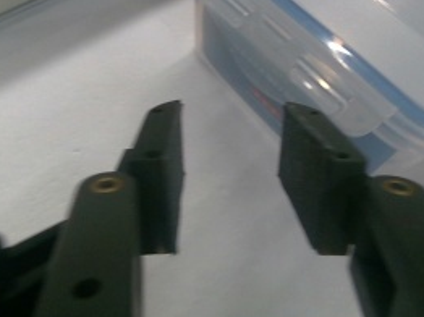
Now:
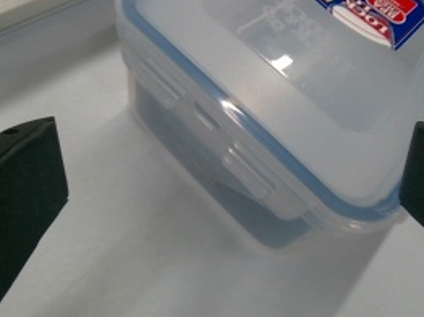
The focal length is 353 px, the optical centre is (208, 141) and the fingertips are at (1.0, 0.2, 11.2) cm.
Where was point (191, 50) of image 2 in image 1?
out of view
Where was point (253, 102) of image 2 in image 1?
[326, 13]
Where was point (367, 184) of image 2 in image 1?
out of view
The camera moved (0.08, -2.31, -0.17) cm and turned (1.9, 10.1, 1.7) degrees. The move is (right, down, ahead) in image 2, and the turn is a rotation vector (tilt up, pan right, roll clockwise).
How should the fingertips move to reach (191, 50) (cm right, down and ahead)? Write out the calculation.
In image 1: out of view, so can't triangulate
Estimated depth ≈ 12.6 cm
Right of the camera = (x − centre x) × depth ÷ focal length = (191 − 208) × 12.6 ÷ 353 = -0.6 cm
Down from the camera = (y − centre y) × depth ÷ focal length = (50 − 141) × 12.6 ÷ 353 = -3.2 cm
Offset = (right, down, depth) − fingertips = (-0.6, -3.2, 12.6) − (1.0, 0.2, 11.2) = (-1.6, -3.4, 1.4) cm
Would closing now pinch that exact spot? no
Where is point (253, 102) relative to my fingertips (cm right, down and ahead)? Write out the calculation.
In image 1: (326, 13)
Lens distortion: small
With the camera's turn undone = (326, 13) rotated by (-1.9, -10.1, -1.7) degrees = (256, 29)
Parallax in y = 29 − 102 = -73 px
Pixels from centre = 29 − 141 = -112 px
Depth = (focal length × move down − pixels from centre × move ahead) ÷ parallax = (353 × (-2.31) − (-112) × (-0.17)) ÷ (-73) = (-815.43 − 19.04) ÷ (-73) = -834.47 ÷ (-73) = 11.4 cm
Right of the camera = (x − centre x) × depth ÷ focal length = (253 − 208) × 11.4 ÷ 353 = 1.5 cm
Down from the camera = (y − centre y) × depth ÷ focal length = (102 − 141) × 11.4 ÷ 353 = -1.3 cm
Offset = (right, down, depth) − fingertips = (1.5, -1.3, 11.4) − (1.0, 0.2, 11.2) = (0.5, -1.5, 0.2) cm
Would closing now pinch that exact spot? maybe
